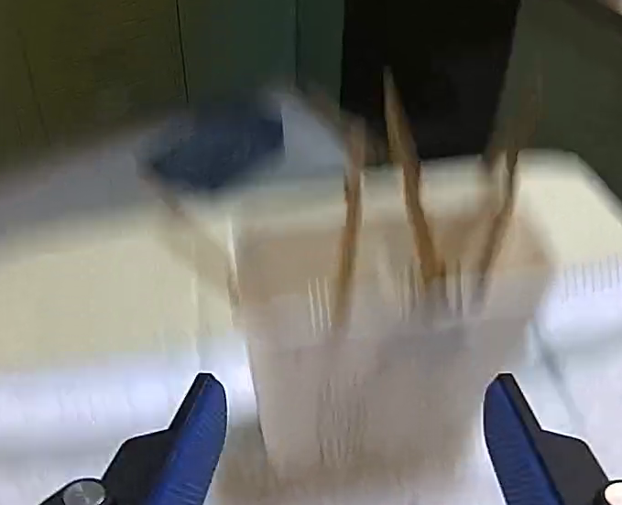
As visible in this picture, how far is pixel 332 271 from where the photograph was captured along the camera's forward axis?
0.27m

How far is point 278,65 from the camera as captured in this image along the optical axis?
1862 millimetres

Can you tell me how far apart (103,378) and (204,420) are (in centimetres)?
30.1

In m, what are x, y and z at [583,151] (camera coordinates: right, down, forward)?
(0.508, -0.191, 0.955)

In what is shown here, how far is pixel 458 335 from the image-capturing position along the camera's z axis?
0.772 ft

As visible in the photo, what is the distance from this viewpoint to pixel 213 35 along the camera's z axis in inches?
65.18

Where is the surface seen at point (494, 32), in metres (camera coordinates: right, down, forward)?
(0.366, -0.448, 1.039)

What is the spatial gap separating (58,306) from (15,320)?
4.0 cm

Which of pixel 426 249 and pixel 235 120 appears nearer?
pixel 426 249

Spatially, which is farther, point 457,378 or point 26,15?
point 26,15

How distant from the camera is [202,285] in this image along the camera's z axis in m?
0.44

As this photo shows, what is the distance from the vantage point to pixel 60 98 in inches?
60.33

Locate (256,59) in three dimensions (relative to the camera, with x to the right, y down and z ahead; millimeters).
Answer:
(-186, -644, 1801)

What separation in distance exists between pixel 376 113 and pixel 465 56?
0.45 meters

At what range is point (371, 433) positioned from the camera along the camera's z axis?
30.0cm

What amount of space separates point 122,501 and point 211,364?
31.2cm

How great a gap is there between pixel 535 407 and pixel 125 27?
5.037 feet

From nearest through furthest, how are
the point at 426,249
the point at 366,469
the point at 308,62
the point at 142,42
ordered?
1. the point at 426,249
2. the point at 366,469
3. the point at 142,42
4. the point at 308,62

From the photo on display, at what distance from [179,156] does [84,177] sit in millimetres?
317

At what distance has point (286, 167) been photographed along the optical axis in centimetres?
173.9

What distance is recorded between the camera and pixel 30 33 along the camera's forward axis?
1344mm

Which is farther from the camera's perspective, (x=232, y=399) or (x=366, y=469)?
(x=232, y=399)

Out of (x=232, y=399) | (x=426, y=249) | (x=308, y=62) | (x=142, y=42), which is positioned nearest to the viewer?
(x=426, y=249)
